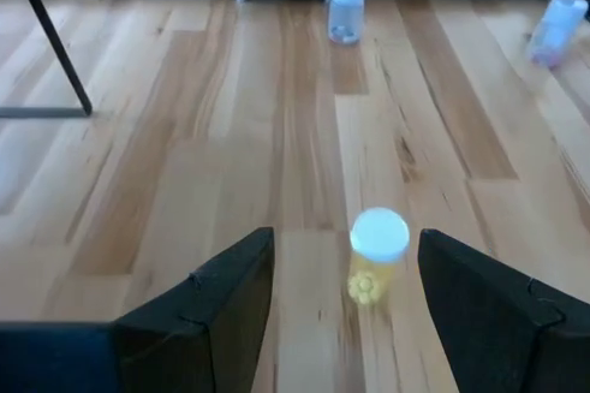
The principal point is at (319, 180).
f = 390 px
**Question:** Identify the yellowish bottle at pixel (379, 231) and give its position relative to the camera as x, y, z in m, using the axes x right, y up, z backward.
**Answer:** 0.029, -0.024, -0.184

